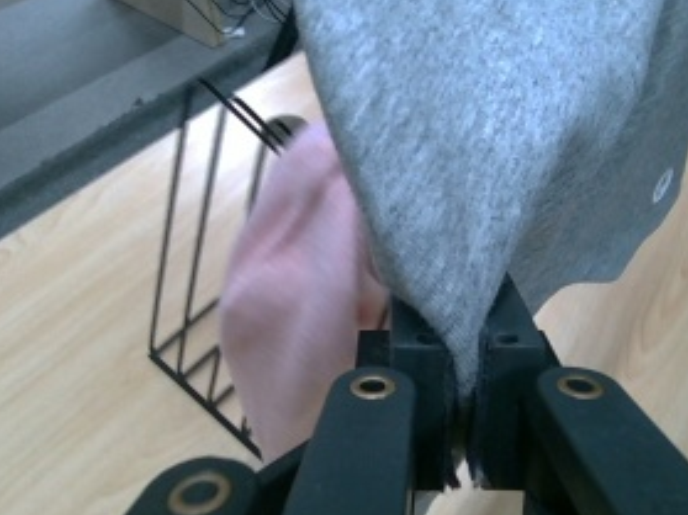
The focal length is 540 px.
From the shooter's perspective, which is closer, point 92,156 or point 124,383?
point 124,383

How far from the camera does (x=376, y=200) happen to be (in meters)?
0.09

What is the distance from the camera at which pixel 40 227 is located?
0.47 m

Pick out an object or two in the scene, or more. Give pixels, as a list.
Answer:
- black wire rack (193, 245)
- pink fabric (299, 296)

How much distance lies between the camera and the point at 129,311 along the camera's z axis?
0.41 m

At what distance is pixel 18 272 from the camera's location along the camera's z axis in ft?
1.45

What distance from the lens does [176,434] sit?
354mm

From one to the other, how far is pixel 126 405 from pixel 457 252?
33.9 centimetres

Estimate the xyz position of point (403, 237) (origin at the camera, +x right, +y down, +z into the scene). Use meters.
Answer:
(0.010, -0.003, 0.089)

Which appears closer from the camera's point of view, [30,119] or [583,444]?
[583,444]

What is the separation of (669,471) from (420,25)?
0.08 meters

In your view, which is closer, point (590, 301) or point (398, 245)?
point (398, 245)

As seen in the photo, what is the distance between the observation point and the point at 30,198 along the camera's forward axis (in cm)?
132.1

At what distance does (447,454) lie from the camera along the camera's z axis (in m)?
0.08

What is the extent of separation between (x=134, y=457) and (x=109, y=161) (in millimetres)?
1197

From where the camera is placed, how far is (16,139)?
4.764 feet

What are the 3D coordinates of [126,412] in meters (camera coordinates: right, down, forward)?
(-0.143, 0.104, 0.365)

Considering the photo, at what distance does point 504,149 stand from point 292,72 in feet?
1.80
